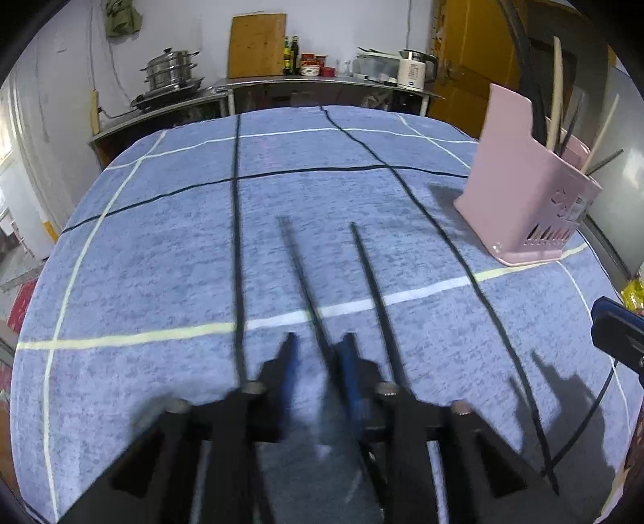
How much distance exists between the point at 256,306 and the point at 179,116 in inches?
48.65

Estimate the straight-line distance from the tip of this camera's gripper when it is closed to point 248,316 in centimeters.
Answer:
4.1

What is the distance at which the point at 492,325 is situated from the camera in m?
0.14

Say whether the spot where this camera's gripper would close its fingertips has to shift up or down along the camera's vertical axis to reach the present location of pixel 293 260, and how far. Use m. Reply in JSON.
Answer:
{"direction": "up", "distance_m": 0.046}

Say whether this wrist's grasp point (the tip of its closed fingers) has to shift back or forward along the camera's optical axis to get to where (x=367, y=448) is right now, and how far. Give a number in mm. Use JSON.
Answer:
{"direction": "back", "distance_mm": 37}

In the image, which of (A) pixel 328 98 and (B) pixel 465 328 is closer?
(B) pixel 465 328

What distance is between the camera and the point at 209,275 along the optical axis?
0.15 m

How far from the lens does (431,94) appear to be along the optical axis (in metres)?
0.96

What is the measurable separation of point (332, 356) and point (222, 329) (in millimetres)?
62

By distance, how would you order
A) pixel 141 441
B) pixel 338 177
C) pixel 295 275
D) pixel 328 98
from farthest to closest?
pixel 328 98 > pixel 338 177 > pixel 295 275 > pixel 141 441

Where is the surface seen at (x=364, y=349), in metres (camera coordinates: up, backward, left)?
(-0.038, -0.126, -0.024)

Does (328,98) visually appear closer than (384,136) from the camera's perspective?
No

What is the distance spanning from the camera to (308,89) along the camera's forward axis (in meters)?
1.14

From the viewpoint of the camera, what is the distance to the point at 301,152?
0.27 m

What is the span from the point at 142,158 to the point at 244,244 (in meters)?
0.31

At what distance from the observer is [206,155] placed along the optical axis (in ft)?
0.89

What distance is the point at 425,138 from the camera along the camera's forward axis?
37.0 cm

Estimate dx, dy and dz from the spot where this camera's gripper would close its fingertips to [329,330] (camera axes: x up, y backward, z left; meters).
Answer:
(0.006, -0.002, -0.006)

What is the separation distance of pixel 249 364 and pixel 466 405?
10.0 cm

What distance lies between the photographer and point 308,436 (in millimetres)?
97

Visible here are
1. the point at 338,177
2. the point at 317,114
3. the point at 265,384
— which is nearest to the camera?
the point at 265,384

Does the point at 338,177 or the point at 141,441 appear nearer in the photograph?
the point at 141,441

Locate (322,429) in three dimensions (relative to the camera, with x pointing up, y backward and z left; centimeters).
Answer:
(-7.0, -9.9, -0.2)

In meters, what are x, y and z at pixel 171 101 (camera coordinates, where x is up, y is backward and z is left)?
(0.787, -0.756, 0.663)

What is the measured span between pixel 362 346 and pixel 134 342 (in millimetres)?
135

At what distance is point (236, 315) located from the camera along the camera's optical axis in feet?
0.44

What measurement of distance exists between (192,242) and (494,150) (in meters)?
0.26
